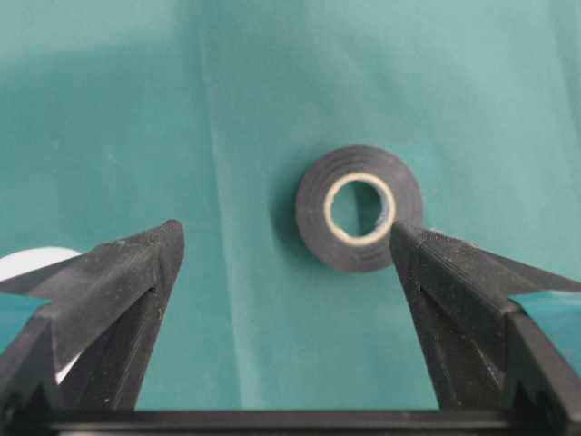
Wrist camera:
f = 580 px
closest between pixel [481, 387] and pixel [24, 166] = pixel [481, 387]
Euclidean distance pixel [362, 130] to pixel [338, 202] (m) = 0.04
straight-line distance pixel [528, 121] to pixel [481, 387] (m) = 0.24
